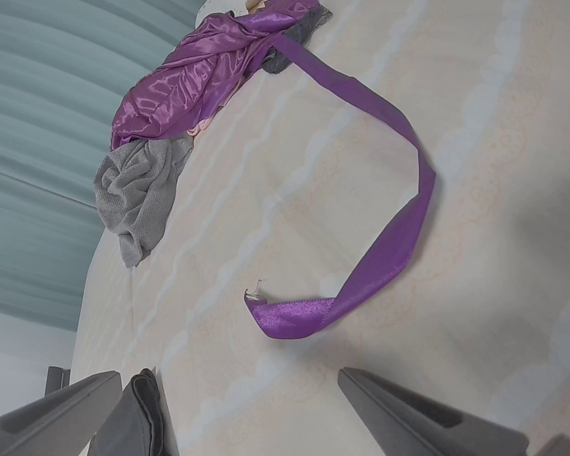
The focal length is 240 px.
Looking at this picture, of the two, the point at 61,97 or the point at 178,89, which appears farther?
the point at 61,97

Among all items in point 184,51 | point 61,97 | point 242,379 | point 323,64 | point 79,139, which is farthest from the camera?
point 79,139

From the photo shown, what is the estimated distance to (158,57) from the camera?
42.89 inches

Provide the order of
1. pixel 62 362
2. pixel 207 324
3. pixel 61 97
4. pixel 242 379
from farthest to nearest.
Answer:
pixel 62 362 → pixel 61 97 → pixel 207 324 → pixel 242 379

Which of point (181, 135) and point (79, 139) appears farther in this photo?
point (79, 139)

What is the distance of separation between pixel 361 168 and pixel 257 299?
0.305ft

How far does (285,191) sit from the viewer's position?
0.160 metres

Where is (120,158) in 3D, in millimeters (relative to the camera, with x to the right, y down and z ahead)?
(-244, -116, 304)

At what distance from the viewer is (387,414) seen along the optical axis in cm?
5.9

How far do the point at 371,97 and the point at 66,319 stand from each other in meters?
2.905

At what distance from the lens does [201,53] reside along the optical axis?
0.289 meters

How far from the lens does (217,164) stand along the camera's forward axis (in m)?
0.257

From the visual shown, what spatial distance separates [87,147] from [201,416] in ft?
5.435

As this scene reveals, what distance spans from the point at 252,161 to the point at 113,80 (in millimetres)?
1465

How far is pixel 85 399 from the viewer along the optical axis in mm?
45

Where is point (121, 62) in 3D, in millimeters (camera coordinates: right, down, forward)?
(-842, -976, 1000)

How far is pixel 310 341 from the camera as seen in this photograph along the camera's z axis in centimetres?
10.7

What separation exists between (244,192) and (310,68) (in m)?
0.123

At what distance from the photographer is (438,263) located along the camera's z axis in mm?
86

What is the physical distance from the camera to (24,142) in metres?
0.871

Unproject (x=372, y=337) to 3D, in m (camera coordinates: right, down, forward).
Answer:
(0.037, 0.042, 0.091)

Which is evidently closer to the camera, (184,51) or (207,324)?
(207,324)

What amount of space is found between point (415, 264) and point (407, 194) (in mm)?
31
